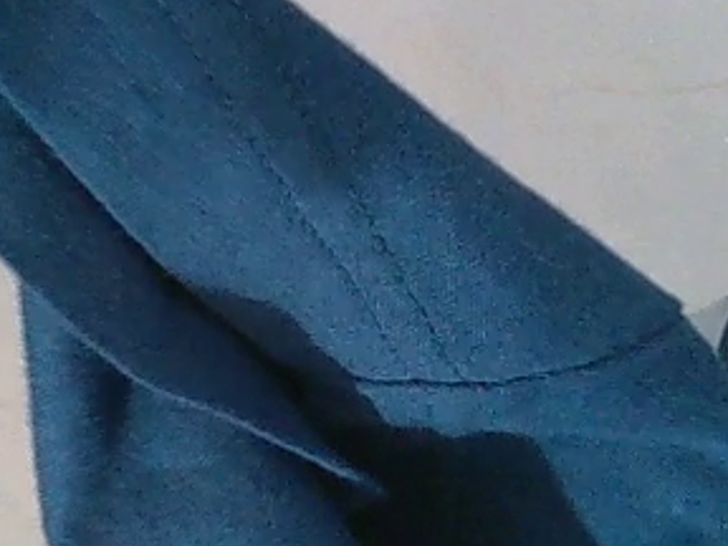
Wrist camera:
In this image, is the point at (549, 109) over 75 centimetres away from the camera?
no
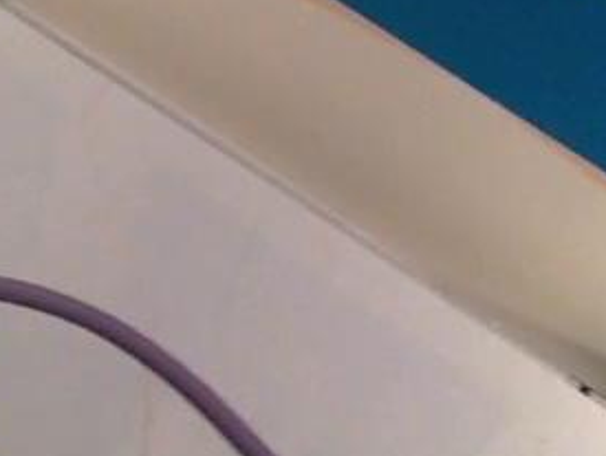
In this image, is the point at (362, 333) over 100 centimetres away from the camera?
no
